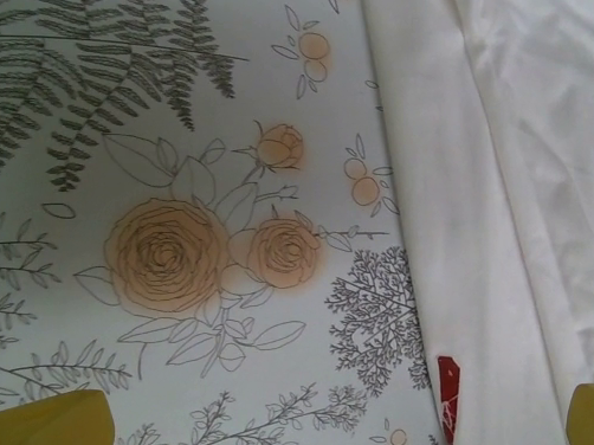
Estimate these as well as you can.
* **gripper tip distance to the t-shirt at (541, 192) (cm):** 17.9
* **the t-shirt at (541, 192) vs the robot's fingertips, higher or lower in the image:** higher
